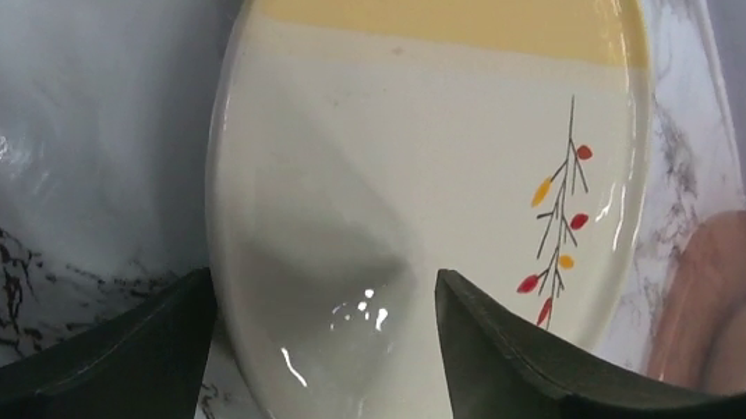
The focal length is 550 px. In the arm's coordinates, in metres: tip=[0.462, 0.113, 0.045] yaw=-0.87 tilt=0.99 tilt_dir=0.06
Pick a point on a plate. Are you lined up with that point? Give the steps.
Plate: at (434, 100)
Where the gripper would land if it went straight down: (323, 284)
Gap right in the image ≈ 0.031 m
Gap up in the image ≈ 0.049 m
Image right, in the arm's axes = (cos(yaw), sin(yaw)) = (cos(-0.87), sin(-0.87)) = (0.645, -0.764)
Image up, in the arm's axes = (-sin(yaw), cos(yaw)) = (0.764, 0.645)
Move = gap right × image right + gap up × image up = 0.031 × (0.645, -0.764) + 0.049 × (0.764, 0.645) = (0.057, 0.008) m
New position = tip + move = (0.462, 0.113) + (0.057, 0.008) = (0.519, 0.121) m
Distance to move = √(0.057² + 0.008²) = 0.058 m
Lined up (within 0.02 m)? 0.058 ≥ 0.02, so no
